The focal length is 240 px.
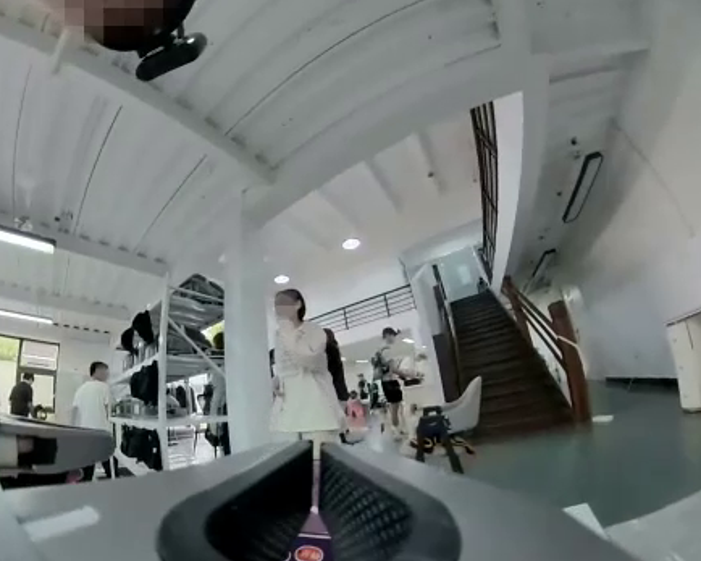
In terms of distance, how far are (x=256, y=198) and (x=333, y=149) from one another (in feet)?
2.463

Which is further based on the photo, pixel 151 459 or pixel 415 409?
pixel 415 409

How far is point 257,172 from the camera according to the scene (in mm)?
1714

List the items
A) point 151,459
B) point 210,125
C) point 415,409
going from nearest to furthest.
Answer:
1. point 151,459
2. point 210,125
3. point 415,409

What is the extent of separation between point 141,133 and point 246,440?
2.199 meters

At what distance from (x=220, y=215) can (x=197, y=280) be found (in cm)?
86.7

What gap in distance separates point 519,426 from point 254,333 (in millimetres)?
3081

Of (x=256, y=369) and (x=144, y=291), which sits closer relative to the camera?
(x=256, y=369)

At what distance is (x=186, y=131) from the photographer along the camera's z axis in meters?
1.241

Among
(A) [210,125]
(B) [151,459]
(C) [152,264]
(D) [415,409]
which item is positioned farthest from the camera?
(D) [415,409]

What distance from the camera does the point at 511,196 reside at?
256.4 cm

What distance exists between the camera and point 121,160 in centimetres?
134.0

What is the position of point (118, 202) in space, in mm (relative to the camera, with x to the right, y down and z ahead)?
(-2031, -798, 1621)

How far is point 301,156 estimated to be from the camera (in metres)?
1.752

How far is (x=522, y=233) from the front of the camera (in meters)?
3.087

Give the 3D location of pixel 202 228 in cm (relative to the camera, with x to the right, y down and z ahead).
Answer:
(-151.1, -58.5, 226.8)

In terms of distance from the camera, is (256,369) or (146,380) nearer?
(146,380)

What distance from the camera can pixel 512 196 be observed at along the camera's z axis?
2507 mm

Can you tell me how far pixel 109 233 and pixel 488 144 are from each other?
14.623ft

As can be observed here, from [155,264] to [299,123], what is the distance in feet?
7.660

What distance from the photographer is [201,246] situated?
2303mm

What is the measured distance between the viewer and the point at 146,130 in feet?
4.084

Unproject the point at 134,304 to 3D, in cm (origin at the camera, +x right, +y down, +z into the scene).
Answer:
(-365.4, 27.8, 320.9)
